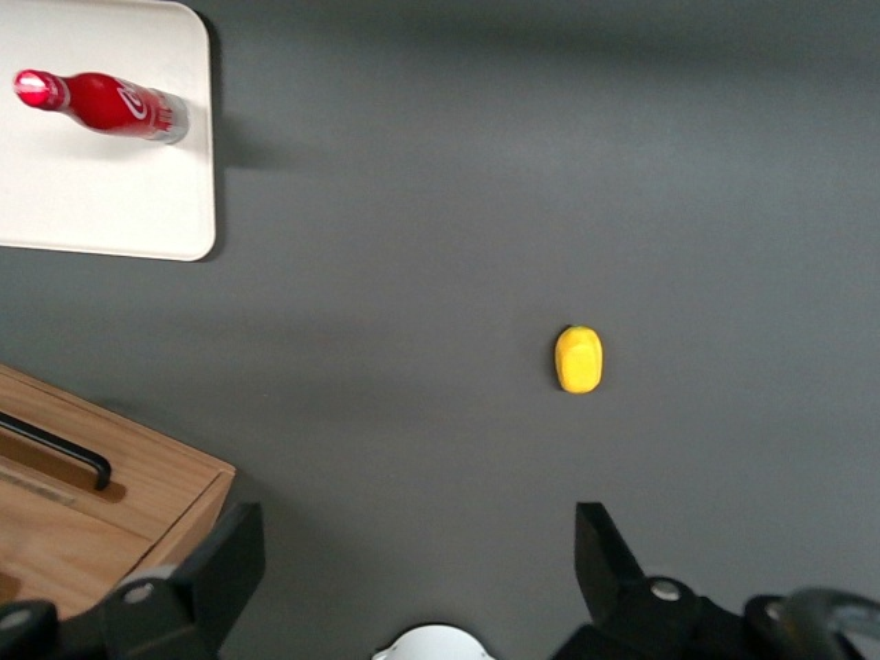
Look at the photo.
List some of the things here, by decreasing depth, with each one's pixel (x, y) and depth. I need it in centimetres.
white tray: [65, 186], 59.4 cm
yellow computer mouse: [578, 348], 58.9 cm
wooden drawer box: [65, 541], 48.1 cm
red bottle: [103, 103], 44.9 cm

